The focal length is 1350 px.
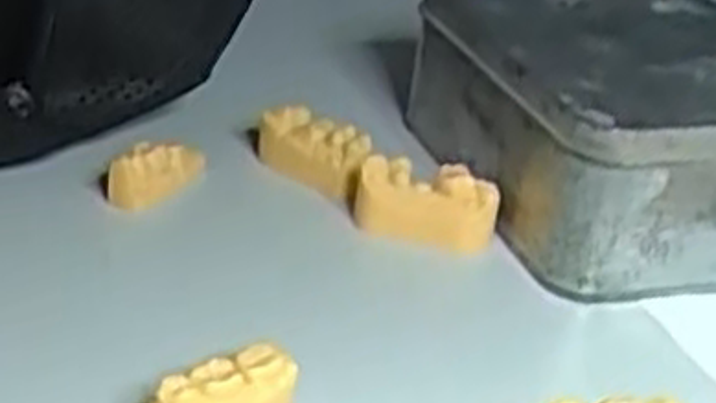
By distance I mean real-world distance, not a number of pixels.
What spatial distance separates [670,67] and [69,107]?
0.172 m

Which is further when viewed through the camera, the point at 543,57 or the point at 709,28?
the point at 709,28

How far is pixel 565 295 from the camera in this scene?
0.364m

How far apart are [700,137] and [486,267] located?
7.1 cm

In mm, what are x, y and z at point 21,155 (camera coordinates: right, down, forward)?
(-99, -14, 392)

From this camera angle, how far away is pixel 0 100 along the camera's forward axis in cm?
38.6

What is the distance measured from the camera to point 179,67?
397 millimetres

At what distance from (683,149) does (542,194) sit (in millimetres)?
39

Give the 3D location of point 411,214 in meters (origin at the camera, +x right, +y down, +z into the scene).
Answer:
(0.015, 0.004, 0.380)

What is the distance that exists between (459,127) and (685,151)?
0.276ft

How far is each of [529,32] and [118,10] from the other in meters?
0.118

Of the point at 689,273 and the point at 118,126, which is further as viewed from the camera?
the point at 118,126

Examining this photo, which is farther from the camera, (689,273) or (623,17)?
(623,17)

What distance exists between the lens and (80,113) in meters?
0.390

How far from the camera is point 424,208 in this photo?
0.379m

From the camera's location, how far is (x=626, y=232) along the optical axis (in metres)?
0.355

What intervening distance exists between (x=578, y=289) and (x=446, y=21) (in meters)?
0.095

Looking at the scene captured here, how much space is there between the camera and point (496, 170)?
15.44 inches

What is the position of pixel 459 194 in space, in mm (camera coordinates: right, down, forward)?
(28, -2, 375)

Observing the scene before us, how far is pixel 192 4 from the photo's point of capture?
40.1 cm

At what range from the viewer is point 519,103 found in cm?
36.9
